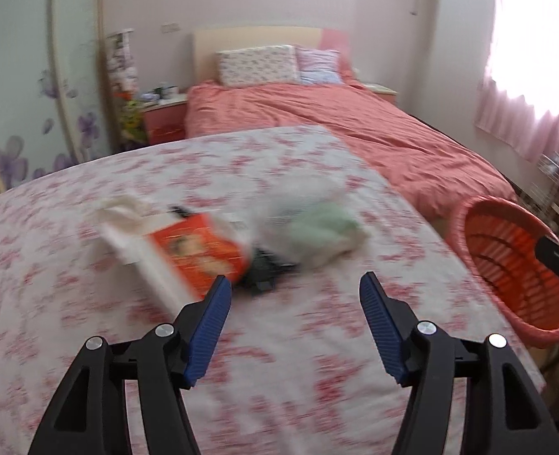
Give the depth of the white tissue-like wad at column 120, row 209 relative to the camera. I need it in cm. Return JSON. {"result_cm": 21.2}
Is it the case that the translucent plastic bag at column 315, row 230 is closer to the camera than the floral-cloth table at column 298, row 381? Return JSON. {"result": false}
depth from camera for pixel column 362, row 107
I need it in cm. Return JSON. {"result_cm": 155.1}
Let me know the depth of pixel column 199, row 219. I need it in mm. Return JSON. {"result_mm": 203}
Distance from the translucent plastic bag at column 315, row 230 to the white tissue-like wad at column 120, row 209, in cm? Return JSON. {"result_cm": 18.8}
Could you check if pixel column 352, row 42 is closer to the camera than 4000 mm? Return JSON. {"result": true}
